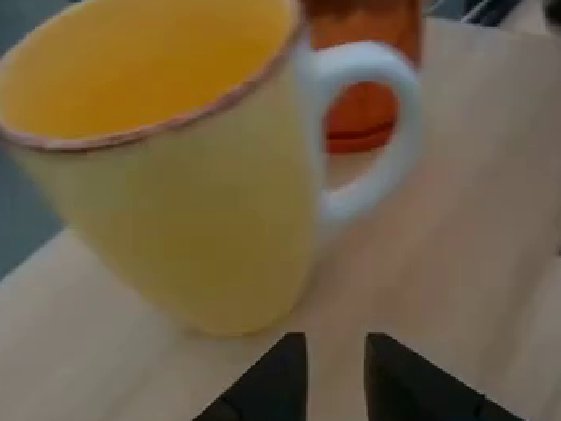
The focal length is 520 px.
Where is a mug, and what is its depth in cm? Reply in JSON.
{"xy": [165, 155], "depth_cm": 11.3}
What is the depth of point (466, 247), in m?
0.20
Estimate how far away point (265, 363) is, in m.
0.09
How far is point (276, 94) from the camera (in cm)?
12.0
